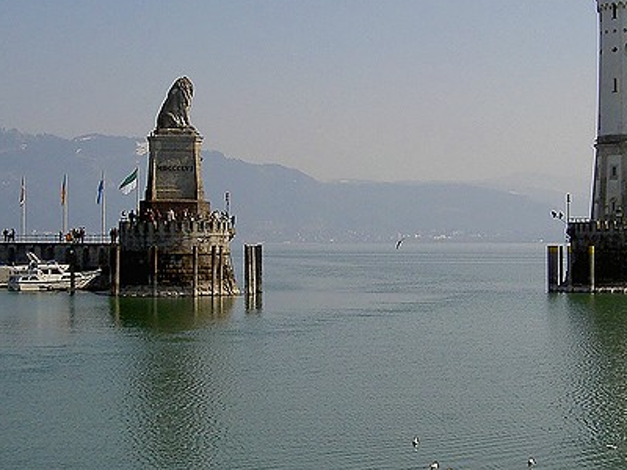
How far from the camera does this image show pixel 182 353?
179 ft

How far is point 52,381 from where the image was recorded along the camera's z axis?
46444 mm

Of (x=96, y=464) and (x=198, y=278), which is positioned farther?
(x=198, y=278)

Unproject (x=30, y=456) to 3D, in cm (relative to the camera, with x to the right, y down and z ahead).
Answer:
(-639, 501, 3323)

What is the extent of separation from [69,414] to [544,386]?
1489 cm

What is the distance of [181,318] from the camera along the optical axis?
69158 mm

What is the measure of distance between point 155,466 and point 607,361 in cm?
2483

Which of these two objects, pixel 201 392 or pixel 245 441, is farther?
pixel 201 392

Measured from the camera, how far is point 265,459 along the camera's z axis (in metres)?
32.8

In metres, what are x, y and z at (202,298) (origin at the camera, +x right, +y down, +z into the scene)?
(-5.93, 3.41, 78.71)

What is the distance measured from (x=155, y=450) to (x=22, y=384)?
12570 millimetres

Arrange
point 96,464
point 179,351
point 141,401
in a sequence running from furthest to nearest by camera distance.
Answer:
point 179,351, point 141,401, point 96,464

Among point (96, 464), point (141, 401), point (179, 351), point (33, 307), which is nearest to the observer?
point (96, 464)

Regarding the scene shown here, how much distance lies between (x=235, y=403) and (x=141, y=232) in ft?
123

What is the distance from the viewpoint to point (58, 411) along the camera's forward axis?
4011 centimetres

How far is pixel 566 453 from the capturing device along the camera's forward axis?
109 feet

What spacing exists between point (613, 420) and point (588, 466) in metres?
6.61

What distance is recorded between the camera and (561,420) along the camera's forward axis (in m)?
38.1

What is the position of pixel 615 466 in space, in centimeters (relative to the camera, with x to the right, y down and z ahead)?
(659, 505, 3191)

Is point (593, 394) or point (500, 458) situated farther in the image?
point (593, 394)

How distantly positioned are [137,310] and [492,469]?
42.9 meters

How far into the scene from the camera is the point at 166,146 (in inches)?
3111

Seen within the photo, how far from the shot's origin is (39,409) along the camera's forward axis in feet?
132
